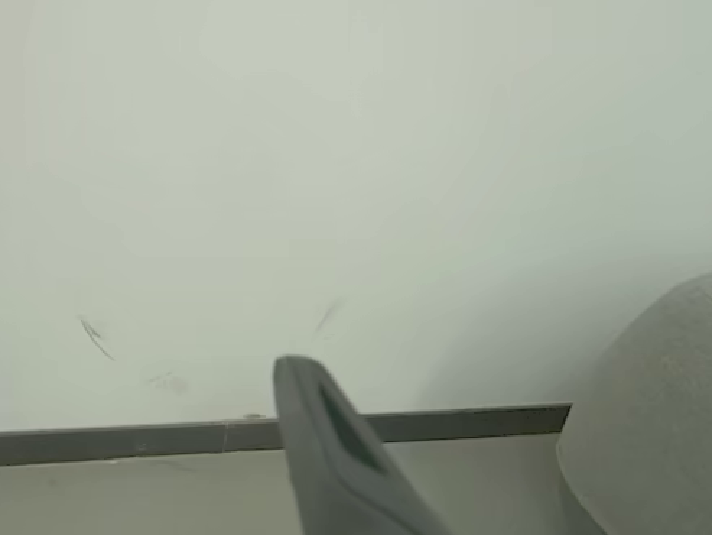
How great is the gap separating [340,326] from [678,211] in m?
0.414

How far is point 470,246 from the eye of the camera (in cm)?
87.3

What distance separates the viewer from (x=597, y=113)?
846mm

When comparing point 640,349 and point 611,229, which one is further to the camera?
point 611,229

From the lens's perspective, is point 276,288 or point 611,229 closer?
point 276,288

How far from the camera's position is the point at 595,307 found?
38.68 inches

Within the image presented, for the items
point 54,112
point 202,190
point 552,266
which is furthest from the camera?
point 552,266

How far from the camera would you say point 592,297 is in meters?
0.971

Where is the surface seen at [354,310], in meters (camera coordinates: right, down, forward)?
(-0.004, 0.051, 0.861)

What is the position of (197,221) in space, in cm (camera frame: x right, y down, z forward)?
(-16.6, -5.0, 73.8)

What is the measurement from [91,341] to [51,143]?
234 millimetres

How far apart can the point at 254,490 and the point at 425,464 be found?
0.236 meters

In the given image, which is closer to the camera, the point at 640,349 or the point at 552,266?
the point at 640,349

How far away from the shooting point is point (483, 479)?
0.960 meters

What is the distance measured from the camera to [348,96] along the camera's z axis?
74.0 cm

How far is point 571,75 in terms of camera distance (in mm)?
816

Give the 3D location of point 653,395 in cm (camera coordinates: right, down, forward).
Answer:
(25.3, 11.4, 69.5)

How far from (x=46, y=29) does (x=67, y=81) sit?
4.9 centimetres

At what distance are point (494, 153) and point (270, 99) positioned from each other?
10.12 inches

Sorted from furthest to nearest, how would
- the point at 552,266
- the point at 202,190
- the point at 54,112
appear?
the point at 552,266, the point at 202,190, the point at 54,112

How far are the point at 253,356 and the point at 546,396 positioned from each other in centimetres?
42.0

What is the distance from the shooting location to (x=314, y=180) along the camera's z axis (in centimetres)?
76.6

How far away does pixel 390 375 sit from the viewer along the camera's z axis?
3.041 feet
